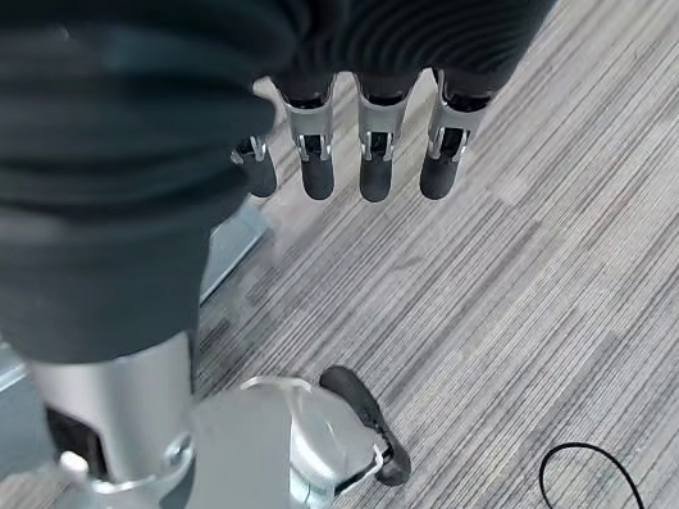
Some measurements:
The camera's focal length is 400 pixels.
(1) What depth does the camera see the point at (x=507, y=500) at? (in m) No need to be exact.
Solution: 0.51 m
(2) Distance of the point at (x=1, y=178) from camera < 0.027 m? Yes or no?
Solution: no
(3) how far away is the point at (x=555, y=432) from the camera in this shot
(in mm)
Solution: 526 mm
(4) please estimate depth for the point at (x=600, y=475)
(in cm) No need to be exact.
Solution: 51 cm
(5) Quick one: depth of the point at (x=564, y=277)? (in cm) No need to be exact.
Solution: 58 cm
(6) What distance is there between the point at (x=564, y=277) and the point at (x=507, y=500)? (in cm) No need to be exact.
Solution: 32 cm
